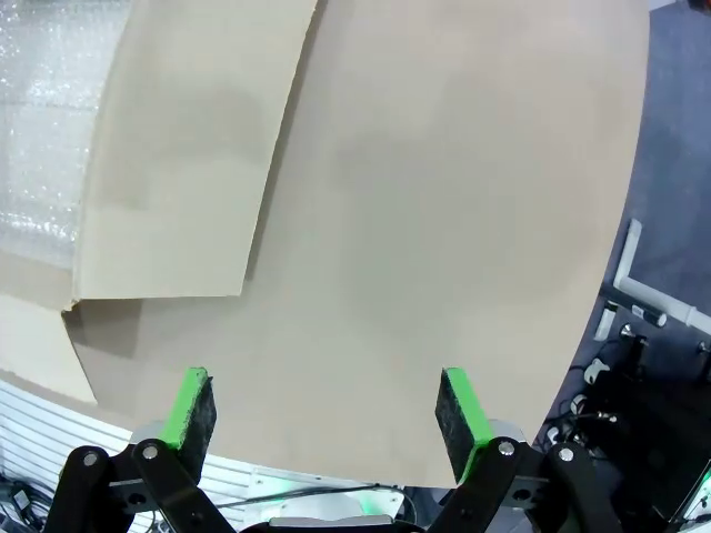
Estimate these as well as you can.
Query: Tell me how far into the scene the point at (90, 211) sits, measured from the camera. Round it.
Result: 21 centimetres.
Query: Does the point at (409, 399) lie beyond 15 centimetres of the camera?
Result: Yes.
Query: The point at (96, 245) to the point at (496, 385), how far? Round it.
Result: 36 centimetres.
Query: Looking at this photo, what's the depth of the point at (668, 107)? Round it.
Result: 105 centimetres.
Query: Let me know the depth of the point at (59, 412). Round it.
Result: 34 centimetres.
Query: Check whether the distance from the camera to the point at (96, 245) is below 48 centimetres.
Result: Yes.
